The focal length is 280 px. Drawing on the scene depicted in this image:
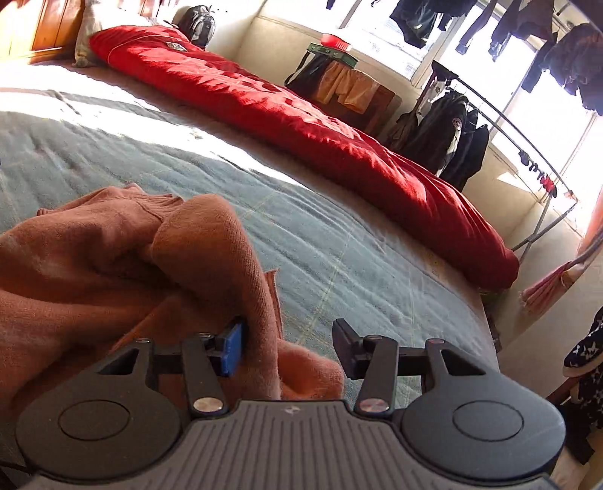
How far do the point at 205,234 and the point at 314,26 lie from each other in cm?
265.0

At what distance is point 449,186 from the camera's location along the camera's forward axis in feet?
2.601

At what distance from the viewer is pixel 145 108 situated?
1.896 feet

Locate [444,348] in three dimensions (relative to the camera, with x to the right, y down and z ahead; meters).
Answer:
(0.050, 0.030, 0.080)

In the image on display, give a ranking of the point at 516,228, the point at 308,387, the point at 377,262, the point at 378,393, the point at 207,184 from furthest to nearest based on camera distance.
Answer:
the point at 516,228, the point at 377,262, the point at 207,184, the point at 308,387, the point at 378,393

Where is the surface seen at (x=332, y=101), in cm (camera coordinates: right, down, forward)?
(25.4, -101.2, 159.8)

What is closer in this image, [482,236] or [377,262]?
[377,262]

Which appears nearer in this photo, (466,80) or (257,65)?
(466,80)

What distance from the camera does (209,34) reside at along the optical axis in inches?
57.07

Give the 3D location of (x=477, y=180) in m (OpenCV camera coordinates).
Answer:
(1.610, -0.683, 1.997)

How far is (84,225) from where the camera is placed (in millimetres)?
139

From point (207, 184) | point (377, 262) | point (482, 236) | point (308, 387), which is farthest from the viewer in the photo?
point (482, 236)

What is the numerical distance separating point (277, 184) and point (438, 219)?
44.2 centimetres

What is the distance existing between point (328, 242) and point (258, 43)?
8.245 feet

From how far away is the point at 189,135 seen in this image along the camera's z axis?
55.7cm

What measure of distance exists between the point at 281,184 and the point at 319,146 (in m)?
0.189

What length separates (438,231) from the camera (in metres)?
0.676

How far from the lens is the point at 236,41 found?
6.523ft

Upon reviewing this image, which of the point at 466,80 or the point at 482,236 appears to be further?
the point at 466,80

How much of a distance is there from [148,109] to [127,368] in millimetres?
733

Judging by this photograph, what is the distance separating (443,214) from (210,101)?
71.3 cm

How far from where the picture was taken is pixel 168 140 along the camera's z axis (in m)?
0.497

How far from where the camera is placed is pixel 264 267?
0.342m
